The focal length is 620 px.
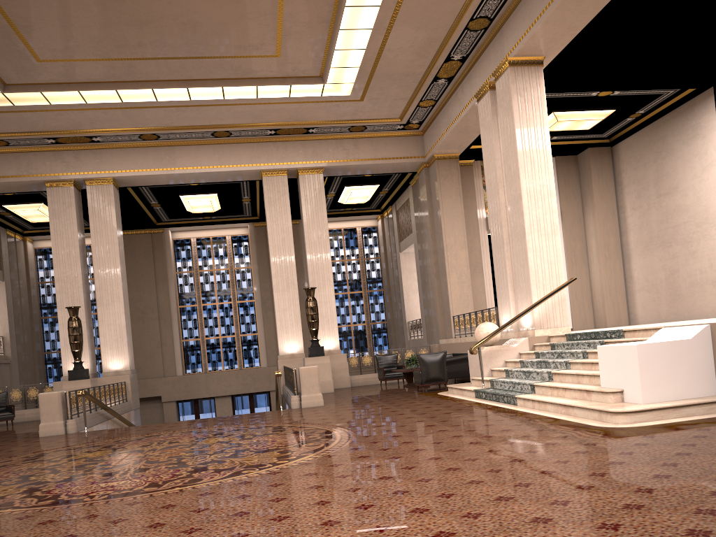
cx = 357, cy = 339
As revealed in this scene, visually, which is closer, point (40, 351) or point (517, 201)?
point (517, 201)

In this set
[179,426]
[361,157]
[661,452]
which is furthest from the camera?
[361,157]

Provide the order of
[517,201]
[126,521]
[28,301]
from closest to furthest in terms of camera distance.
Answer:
[126,521] < [517,201] < [28,301]

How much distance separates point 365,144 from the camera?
1782cm

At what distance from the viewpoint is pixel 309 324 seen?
53.2 feet

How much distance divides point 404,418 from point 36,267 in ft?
65.0

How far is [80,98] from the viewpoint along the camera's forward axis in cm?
1398

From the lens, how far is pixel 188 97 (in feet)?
47.4

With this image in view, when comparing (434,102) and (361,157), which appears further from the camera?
(361,157)

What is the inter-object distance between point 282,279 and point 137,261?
8.62m

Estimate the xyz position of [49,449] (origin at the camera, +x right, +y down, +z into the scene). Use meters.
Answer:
(-4.65, 1.66, 9.29)

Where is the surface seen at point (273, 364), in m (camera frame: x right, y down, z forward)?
(-3.32, 0.99, 24.05)

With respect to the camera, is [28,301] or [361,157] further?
[28,301]

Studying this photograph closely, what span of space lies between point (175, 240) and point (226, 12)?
13910mm

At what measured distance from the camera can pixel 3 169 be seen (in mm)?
16277

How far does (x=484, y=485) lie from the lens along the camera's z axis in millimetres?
4409

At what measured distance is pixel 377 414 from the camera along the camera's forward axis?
966cm

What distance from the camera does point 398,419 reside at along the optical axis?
8766 millimetres

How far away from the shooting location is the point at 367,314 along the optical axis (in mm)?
25289

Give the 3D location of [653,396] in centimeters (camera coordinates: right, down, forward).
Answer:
(327, 64, 682)

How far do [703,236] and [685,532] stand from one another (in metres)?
14.3

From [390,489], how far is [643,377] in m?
3.73

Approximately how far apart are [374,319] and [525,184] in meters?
13.9
